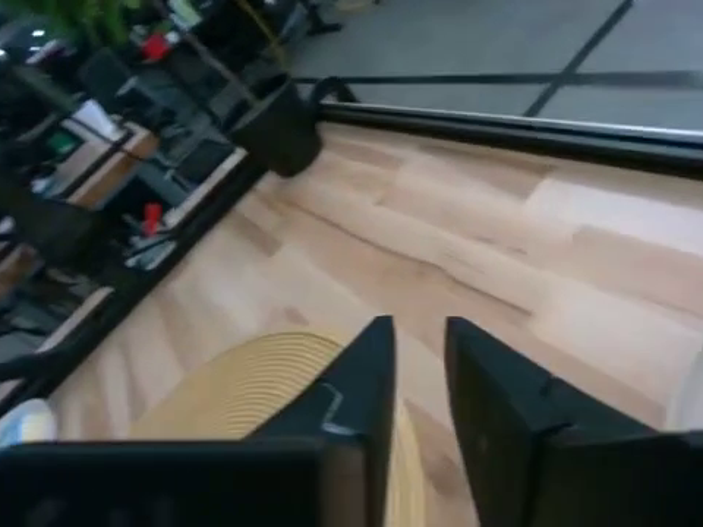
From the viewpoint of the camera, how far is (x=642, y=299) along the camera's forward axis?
0.839 ft

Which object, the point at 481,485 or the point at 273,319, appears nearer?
the point at 481,485

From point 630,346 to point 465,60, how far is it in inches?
103.50

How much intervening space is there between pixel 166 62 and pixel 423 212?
4711 millimetres

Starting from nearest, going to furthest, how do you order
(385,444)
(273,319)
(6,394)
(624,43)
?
(385,444), (273,319), (6,394), (624,43)

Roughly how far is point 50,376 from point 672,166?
0.756 meters

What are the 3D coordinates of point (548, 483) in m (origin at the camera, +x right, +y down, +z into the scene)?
(0.026, 0.029, 0.060)

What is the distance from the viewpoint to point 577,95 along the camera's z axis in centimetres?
176.5

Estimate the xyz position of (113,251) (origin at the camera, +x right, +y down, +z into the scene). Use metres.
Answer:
(-0.329, -0.017, 0.682)

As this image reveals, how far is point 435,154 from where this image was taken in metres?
0.479

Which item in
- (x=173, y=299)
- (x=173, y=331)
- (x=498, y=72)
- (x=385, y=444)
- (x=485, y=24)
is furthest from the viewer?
(x=485, y=24)

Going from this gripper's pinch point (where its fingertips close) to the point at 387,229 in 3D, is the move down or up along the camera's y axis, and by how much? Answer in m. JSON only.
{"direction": "up", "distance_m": 0.050}

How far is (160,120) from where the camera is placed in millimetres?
4497

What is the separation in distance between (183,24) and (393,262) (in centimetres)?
451.9

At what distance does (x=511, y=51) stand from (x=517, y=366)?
2.585 metres

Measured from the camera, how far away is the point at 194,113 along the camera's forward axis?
15.237ft

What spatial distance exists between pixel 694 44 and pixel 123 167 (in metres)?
1.995

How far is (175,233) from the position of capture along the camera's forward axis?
72.8cm

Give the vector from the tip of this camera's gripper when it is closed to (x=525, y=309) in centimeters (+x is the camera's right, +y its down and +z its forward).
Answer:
(9.4, 1.2, 19.1)

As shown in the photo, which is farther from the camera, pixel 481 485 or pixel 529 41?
pixel 529 41

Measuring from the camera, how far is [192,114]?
464.1cm

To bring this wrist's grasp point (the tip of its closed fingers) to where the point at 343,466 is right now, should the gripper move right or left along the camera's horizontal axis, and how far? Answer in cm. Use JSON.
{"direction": "left", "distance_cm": 1.9}

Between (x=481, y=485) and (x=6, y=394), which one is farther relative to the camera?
(x=6, y=394)

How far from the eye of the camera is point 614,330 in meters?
0.255

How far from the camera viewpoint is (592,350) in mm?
256

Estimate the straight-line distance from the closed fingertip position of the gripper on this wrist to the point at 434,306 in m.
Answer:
0.245

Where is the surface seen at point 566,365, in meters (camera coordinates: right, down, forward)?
(0.121, 0.057, 0.259)
